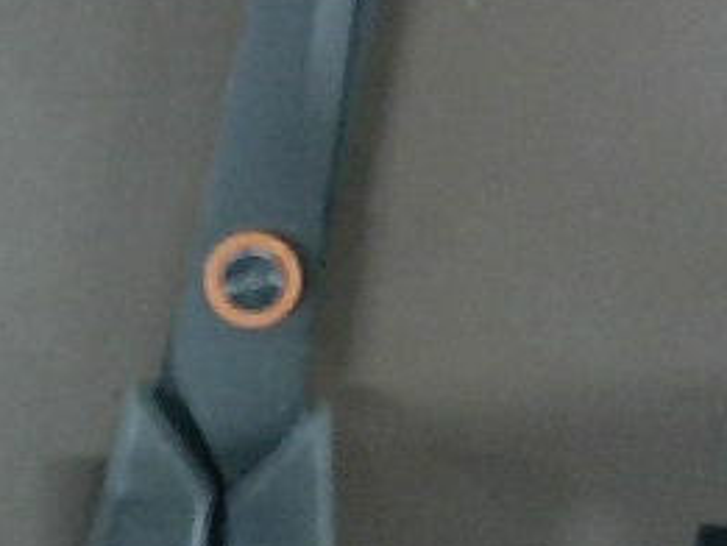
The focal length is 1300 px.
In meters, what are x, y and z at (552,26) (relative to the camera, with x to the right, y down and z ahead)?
(0.021, -0.027, 0.145)

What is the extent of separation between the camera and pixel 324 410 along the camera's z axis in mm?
147

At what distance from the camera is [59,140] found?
0.480 ft

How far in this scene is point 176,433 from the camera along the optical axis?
14.8 cm

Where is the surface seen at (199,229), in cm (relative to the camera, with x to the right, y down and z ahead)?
(-1.9, -0.5, 14.7)

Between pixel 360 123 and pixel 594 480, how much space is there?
0.165 ft

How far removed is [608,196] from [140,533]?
0.213 feet

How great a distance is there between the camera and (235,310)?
0.470 ft

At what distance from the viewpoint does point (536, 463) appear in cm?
15.6

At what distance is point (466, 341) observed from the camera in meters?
0.153

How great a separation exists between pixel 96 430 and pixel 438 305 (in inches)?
1.71

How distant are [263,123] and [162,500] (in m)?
0.044

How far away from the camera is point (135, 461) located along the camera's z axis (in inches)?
5.80

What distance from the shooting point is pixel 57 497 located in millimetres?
156

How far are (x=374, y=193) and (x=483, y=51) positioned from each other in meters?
0.020

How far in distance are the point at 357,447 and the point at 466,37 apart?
4.9cm

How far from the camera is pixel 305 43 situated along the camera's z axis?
0.140 meters

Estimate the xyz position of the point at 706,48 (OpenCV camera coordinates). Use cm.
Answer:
(3.7, -2.4, 14.5)
